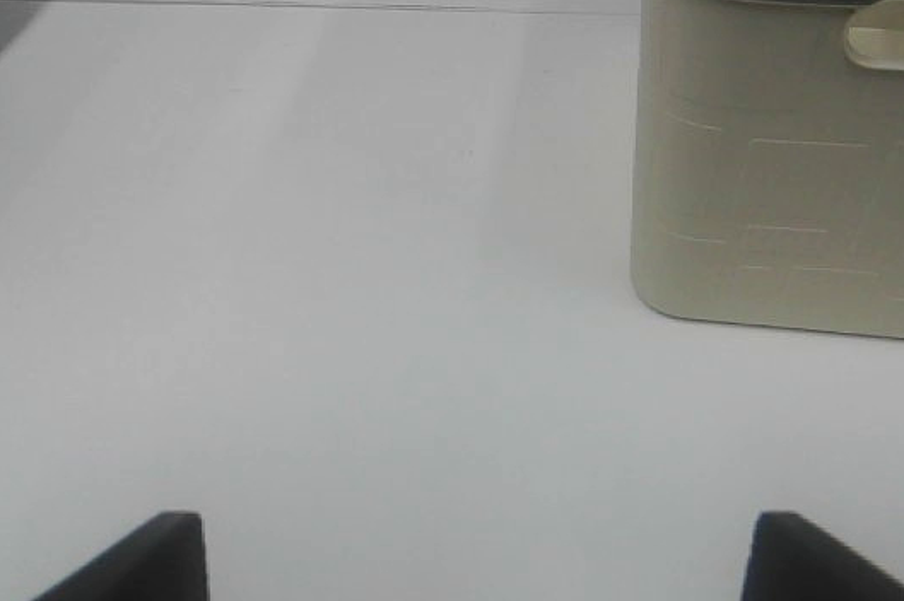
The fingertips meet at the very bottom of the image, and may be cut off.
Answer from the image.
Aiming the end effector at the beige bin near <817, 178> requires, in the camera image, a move up.
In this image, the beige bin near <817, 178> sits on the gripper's right.
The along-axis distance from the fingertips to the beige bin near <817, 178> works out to 10.6 in.
